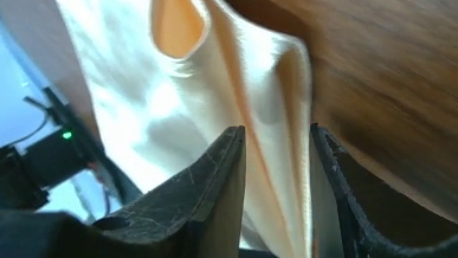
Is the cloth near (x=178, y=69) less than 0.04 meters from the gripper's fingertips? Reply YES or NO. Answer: NO
